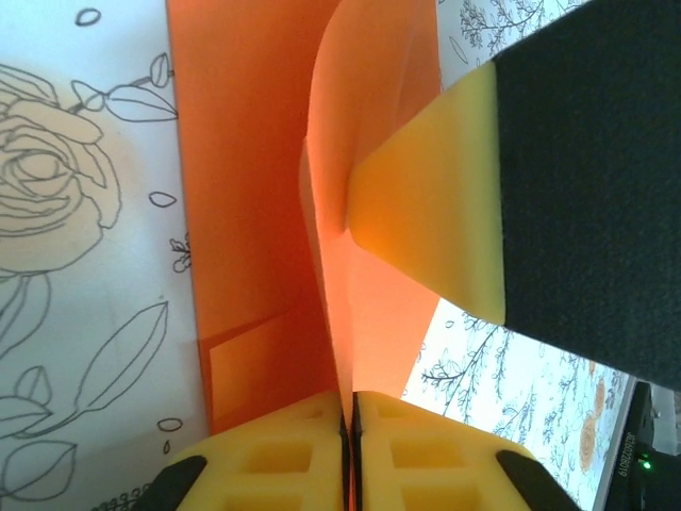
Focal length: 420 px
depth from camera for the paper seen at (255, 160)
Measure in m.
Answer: 0.087
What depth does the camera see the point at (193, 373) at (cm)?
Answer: 7.8
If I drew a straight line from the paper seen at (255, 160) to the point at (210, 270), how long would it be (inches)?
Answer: 1.0
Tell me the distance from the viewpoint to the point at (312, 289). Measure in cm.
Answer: 9.8
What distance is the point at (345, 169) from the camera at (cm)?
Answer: 8.4
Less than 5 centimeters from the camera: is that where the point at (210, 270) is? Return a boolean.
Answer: false
